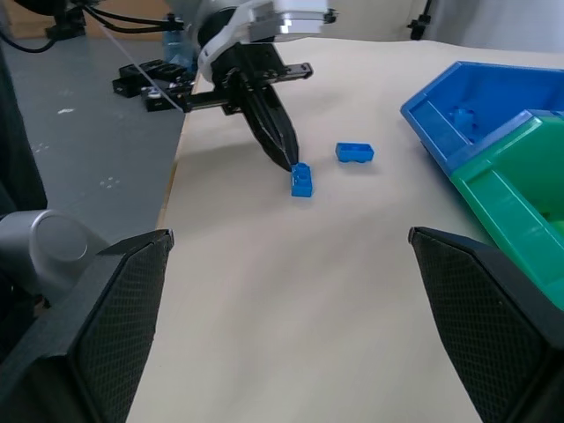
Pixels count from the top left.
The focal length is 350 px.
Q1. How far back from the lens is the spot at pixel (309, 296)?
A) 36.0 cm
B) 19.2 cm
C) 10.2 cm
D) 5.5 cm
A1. B

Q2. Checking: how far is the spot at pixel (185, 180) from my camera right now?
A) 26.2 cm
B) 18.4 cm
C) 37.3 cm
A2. A

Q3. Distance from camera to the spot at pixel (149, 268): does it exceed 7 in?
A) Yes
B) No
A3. B

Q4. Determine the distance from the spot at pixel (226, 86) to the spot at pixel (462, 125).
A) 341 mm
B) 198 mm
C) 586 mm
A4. B

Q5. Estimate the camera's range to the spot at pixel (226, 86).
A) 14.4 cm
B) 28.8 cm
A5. B

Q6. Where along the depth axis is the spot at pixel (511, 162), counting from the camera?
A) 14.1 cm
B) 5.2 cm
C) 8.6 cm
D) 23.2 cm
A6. D

